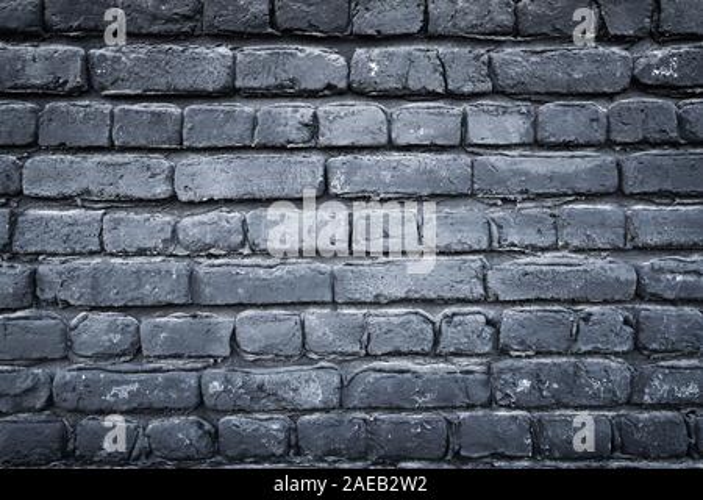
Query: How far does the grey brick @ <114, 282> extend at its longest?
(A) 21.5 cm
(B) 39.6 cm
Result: A
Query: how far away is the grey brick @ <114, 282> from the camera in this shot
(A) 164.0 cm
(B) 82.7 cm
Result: B
